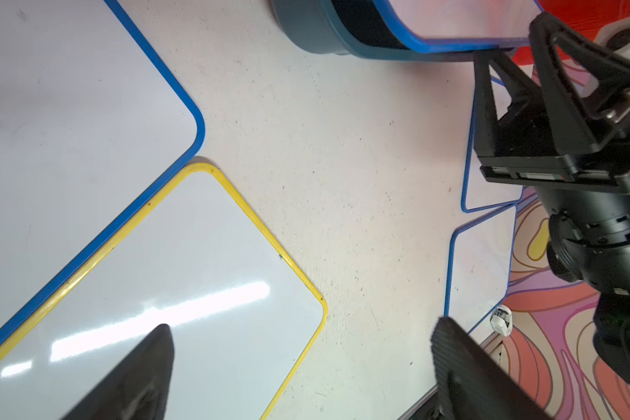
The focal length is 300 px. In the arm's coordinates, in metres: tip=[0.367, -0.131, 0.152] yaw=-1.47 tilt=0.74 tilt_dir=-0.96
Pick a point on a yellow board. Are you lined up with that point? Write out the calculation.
Yellow board: at (199, 167)
Going straight down, the gripper lands at: (167, 234)
Offset right in the image ≈ 0.023 m
Offset up in the image ≈ 0.041 m
Image right, in the arm's axes = (cos(yaw), sin(yaw)) = (cos(-1.47), sin(-1.47)) = (0.101, -0.995)
Image up, in the arm's axes = (-sin(yaw), cos(yaw)) = (0.995, 0.101)
Move = offset right * image right + offset up * image up = 0.023 * (0.101, -0.995) + 0.041 * (0.995, 0.101) = (0.043, -0.019) m
Goal = tip + move = (0.367, -0.131) + (0.043, -0.019) = (0.410, -0.150) m
Distance to move = sqrt(0.043^2 + (-0.019)^2) = 0.047 m
Lined up (within 0.02 m)? 0.047 >= 0.02, so no
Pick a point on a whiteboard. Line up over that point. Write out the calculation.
Whiteboard: at (34, 121)
Going straight down, the gripper lands at: (167, 234)
Offset right in the image ≈ -0.061 m
Offset up in the image ≈ 0.069 m
Image right, in the arm's axes = (cos(yaw), sin(yaw)) = (cos(-1.47), sin(-1.47)) = (0.101, -0.995)
Image up, in the arm's axes = (-sin(yaw), cos(yaw)) = (0.995, 0.101)
Move = offset right * image right + offset up * image up = -0.061 * (0.101, -0.995) + 0.069 * (0.995, 0.101) = (0.062, 0.068) m
Goal = tip + move = (0.367, -0.131) + (0.062, 0.068) = (0.429, -0.063) m
Distance to move = sqrt(0.062^2 + 0.068^2) = 0.092 m
Lined up before the move (within 0.02 m)? 0.092 >= 0.02, so no
